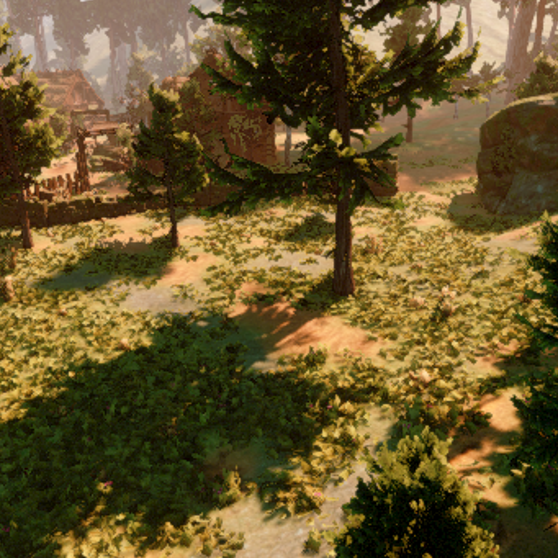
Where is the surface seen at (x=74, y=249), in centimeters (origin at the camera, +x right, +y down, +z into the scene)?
(-830, -127, 2098)

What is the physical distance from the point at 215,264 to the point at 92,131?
1605cm

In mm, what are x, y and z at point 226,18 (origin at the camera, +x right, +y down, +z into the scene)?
(-1276, -6331, 12026)

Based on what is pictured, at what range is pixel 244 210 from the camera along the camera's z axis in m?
26.6

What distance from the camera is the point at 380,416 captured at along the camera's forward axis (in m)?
11.6

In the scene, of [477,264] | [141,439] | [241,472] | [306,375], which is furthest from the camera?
[477,264]

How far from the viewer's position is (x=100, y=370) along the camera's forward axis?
1425 cm

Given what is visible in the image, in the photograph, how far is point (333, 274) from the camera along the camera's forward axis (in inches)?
702

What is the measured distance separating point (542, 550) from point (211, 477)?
598cm

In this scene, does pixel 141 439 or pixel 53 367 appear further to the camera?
pixel 53 367

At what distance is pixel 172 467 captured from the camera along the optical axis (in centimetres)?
1126

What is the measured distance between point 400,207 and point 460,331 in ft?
15.8

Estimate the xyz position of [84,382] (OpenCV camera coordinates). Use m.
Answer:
(-5.04, 2.59, 13.78)

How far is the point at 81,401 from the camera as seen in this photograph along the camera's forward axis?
515 inches

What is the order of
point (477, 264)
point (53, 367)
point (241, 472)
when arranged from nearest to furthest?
point (241, 472)
point (53, 367)
point (477, 264)

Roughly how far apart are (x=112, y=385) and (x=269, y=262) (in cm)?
757

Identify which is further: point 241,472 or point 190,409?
point 190,409

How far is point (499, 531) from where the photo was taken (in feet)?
26.8

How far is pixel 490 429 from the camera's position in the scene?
10.4 m

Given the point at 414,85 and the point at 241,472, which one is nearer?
the point at 241,472

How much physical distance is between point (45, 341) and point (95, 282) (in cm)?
337

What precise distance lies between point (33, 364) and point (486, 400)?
11439 millimetres

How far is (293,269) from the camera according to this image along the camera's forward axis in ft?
60.5
